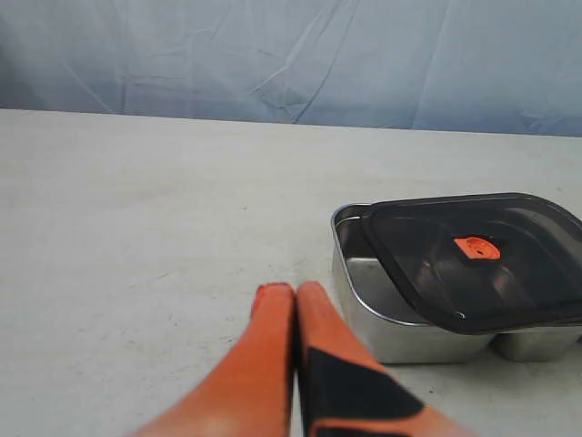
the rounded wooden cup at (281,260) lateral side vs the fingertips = Rounded wooden cup not found.
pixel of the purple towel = Not in this picture.
lunch box (x, y) = (401,331)
